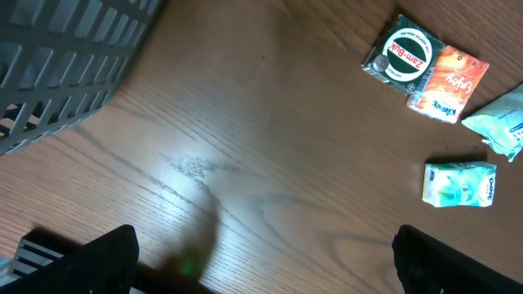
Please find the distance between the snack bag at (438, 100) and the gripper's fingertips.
Approx. 29.3cm.
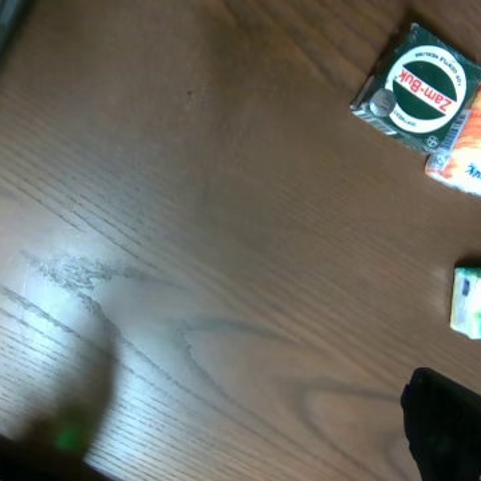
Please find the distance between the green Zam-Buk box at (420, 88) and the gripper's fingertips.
Approx. 28.2cm.
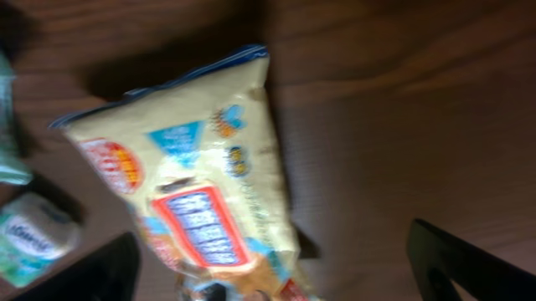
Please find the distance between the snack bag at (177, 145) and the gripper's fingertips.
Approx. 8.7cm.
